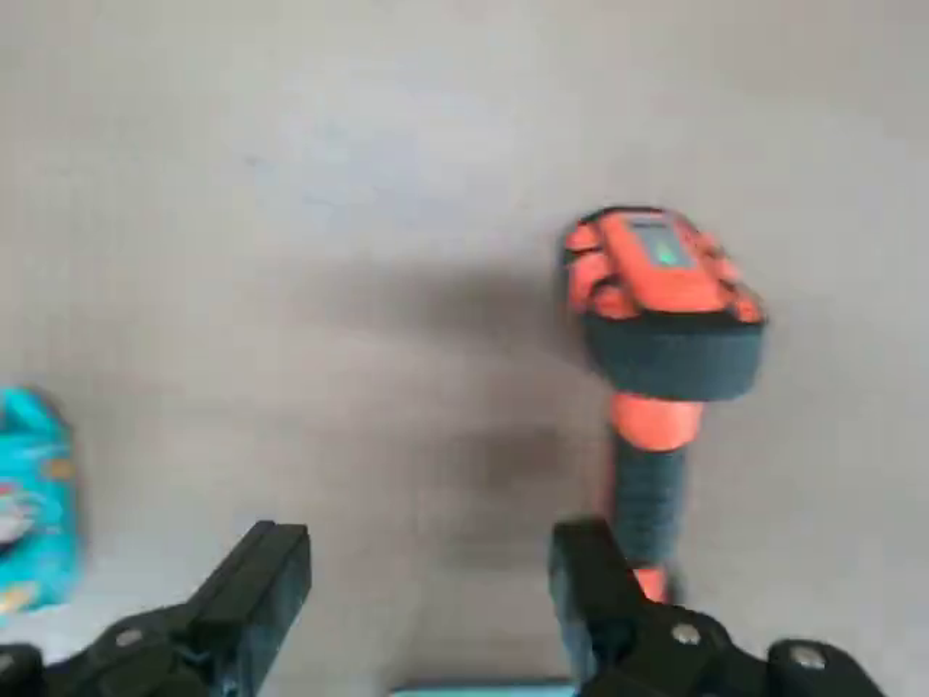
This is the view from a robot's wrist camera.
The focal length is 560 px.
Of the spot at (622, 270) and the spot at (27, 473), the spot at (27, 473) is lower.
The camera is 279 mm above the table.
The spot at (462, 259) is 0 mm above the table.
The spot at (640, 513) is 67 mm above the table.
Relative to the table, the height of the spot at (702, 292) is 76 mm.
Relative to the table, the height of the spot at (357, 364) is 0 mm.
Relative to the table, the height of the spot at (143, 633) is 202 mm.
